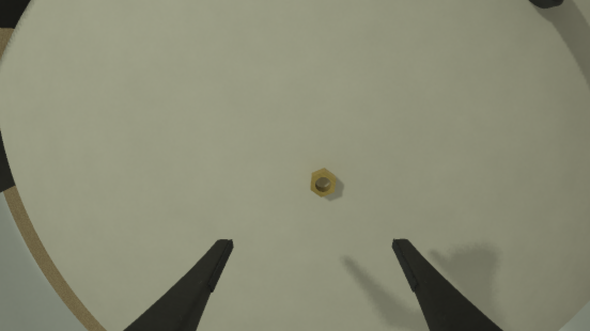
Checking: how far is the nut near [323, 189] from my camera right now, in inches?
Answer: 6.3 inches
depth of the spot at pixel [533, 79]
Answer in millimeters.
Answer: 124 millimeters
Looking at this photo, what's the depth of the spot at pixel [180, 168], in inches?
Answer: 6.7 inches
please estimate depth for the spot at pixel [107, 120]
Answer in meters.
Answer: 0.163 meters
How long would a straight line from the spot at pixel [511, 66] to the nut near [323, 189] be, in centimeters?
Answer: 18.7 centimeters
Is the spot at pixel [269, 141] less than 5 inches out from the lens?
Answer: Nope
